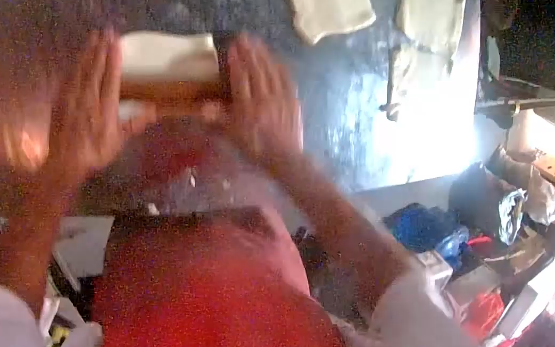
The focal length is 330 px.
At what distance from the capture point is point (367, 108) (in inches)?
20.30

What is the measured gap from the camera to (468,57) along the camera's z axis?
21.83 inches

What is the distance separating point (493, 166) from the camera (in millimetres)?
1815

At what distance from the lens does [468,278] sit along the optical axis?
143.2cm

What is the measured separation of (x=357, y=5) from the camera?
435mm

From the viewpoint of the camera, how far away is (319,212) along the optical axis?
408mm

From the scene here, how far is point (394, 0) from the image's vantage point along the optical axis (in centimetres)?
45.4

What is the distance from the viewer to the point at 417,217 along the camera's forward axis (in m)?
1.784

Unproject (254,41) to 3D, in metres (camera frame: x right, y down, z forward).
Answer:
(-0.026, -0.170, 0.399)

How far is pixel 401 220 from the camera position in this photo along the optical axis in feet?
5.837

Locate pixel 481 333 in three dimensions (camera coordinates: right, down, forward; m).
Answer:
(0.965, 0.734, 1.138)

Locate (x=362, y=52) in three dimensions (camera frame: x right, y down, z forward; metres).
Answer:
(0.139, -0.181, 0.474)
